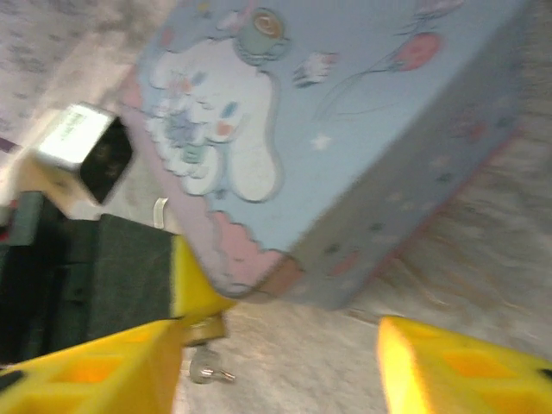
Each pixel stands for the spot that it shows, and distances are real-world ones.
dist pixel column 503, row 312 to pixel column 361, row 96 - 10 centimetres
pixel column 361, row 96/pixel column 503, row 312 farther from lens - pixel column 503, row 312
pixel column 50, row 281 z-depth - 13 centimetres
